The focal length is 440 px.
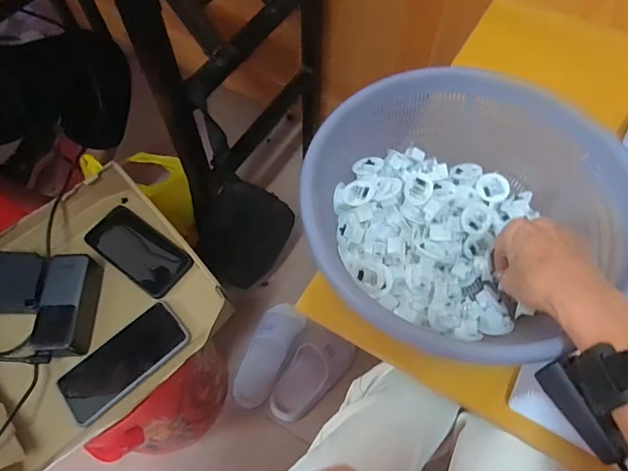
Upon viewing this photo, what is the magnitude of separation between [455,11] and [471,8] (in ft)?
0.085

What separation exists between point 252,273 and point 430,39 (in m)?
0.572

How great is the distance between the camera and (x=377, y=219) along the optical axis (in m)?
0.441

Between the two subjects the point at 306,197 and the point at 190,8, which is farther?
the point at 190,8

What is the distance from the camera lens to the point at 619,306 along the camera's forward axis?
287 millimetres

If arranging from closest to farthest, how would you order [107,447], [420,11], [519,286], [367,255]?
1. [519,286]
2. [367,255]
3. [107,447]
4. [420,11]

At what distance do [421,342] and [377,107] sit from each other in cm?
23.7

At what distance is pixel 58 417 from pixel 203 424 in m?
0.299

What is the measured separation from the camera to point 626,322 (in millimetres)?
277

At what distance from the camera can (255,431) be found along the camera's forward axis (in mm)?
916

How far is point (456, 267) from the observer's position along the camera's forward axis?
1.463 ft

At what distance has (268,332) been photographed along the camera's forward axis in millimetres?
903

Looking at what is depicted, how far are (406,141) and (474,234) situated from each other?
12.9 centimetres

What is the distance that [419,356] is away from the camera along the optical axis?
17.61 inches

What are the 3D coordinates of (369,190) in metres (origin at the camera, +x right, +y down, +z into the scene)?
(0.054, -0.044, 0.426)

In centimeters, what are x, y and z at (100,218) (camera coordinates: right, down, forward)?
(-32.9, -2.6, 68.0)

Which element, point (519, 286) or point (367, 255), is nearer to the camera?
point (519, 286)

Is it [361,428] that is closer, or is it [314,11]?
[361,428]

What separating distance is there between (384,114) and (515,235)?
18.5cm

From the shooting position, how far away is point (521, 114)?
46.7 cm

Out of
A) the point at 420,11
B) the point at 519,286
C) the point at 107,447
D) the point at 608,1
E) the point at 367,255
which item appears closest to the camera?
the point at 519,286

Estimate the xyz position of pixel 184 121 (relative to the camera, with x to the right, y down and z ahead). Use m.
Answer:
(-0.183, -0.161, 0.625)

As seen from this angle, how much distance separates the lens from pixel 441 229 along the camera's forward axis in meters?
0.447
